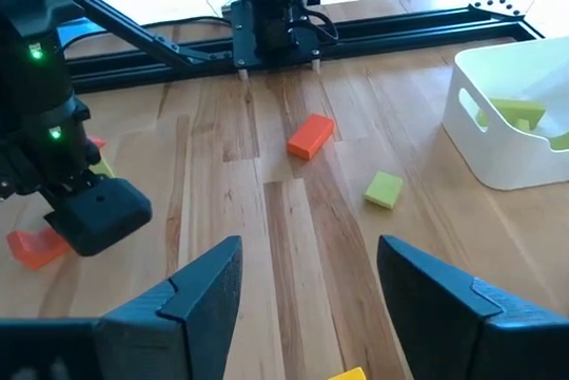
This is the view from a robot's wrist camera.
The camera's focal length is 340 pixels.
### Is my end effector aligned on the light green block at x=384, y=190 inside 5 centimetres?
No.

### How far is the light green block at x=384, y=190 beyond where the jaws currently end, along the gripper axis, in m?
0.223

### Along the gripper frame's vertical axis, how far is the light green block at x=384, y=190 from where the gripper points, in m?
down 0.063

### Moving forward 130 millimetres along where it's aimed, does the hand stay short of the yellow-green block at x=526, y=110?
Yes.

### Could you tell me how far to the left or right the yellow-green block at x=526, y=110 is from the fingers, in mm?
right 256

